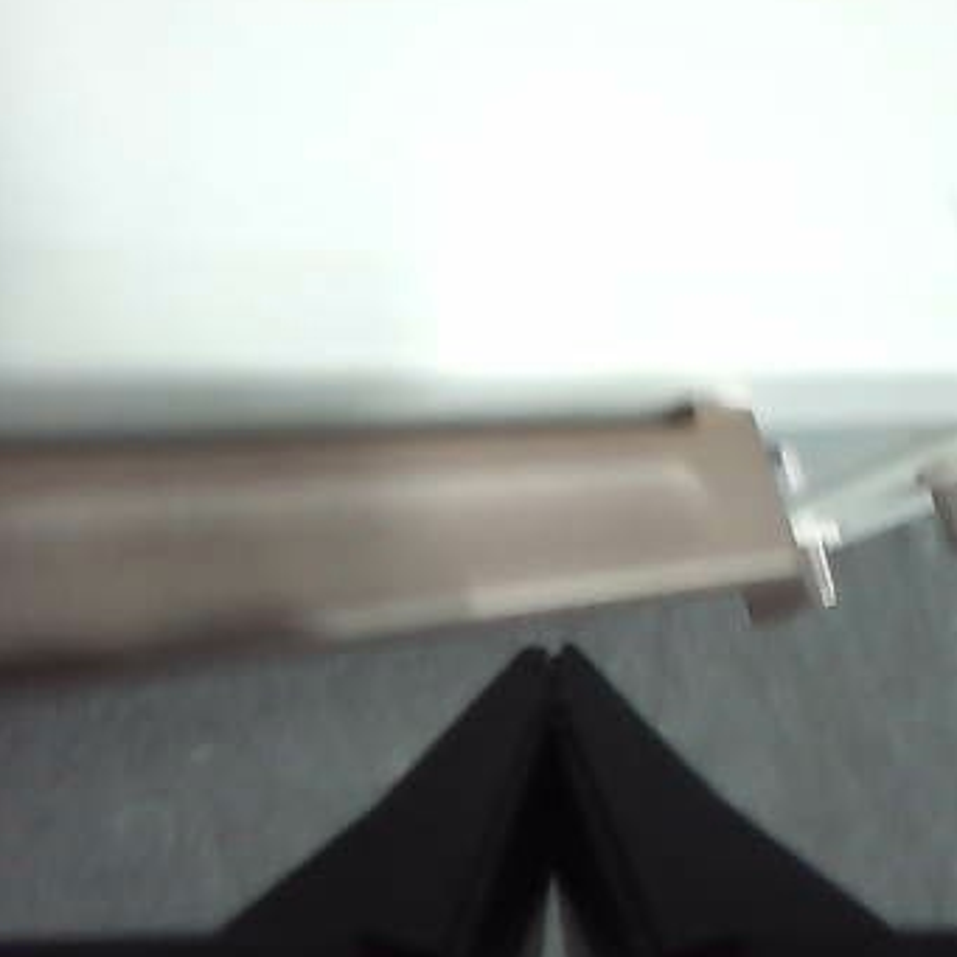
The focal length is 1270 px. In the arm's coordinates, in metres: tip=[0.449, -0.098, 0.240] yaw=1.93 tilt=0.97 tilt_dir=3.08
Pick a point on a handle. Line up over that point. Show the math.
Handle: pixel (251, 545)
Spot straight below the gripper: (480, 772)
Offset right in the picture ≈ -0.025 m
Offset up in the picture ≈ 0.023 m
Picture right, in the arm's axes = (cos(yaw), sin(yaw)) = (cos(1.93), sin(1.93)) = (-0.352, 0.936)
Picture up, in the arm's axes = (-sin(yaw), cos(yaw)) = (-0.936, -0.352)
Move = offset right × picture right + offset up × picture up = -0.025 × (-0.352, 0.936) + 0.023 × (-0.936, -0.352) = (-0.013, -0.031) m
Goal = tip + move = (0.449, -0.098) + (-0.013, -0.031) = (0.436, -0.129) m
Distance to move = √((-0.013)² + (-0.031)²) = 0.034 m
Already lined up (within 0.02 m)? 0.034 ≥ 0.02, so no
